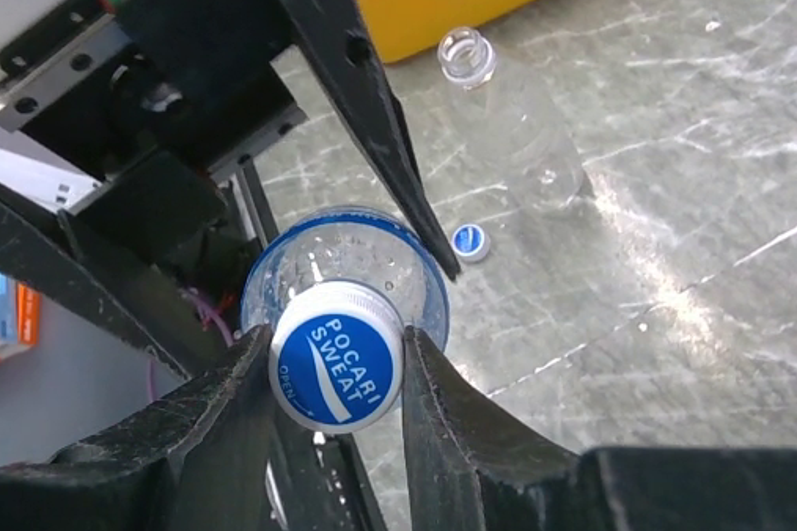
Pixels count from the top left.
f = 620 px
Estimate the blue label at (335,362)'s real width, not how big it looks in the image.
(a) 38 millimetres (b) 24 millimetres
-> b
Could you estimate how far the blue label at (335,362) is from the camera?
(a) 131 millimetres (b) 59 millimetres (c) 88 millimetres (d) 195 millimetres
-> a
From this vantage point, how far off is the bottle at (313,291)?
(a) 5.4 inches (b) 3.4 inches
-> a
